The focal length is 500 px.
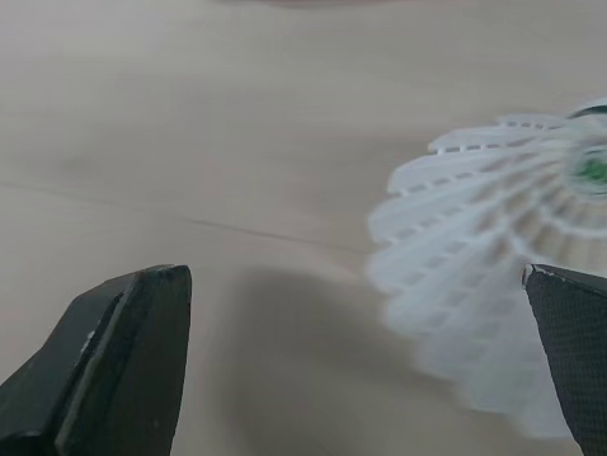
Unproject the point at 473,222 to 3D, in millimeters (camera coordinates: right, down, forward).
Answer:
(39, -1, 114)

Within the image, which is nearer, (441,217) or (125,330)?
(125,330)

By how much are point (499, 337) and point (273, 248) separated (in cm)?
5.3

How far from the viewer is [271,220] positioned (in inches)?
4.73

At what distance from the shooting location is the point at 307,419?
0.311 ft

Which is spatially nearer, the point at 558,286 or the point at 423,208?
the point at 558,286

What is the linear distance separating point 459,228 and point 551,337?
3.4 cm

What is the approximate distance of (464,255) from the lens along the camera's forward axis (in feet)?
0.363

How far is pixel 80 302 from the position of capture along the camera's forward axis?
2.83 inches

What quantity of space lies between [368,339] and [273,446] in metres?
0.033

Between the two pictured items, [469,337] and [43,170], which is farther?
[43,170]

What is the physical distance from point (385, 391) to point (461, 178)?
2.13 inches

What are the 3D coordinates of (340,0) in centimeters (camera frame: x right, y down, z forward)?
(1.3, -8.2, 18.1)

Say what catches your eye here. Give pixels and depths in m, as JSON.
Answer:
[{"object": "white feathered shuttlecock", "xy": [498, 267], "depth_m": 0.108}]

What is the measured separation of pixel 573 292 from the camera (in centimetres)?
8.3

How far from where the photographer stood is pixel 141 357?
6.9 centimetres

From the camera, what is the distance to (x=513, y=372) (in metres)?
0.094

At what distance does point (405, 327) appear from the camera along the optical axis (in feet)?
0.338
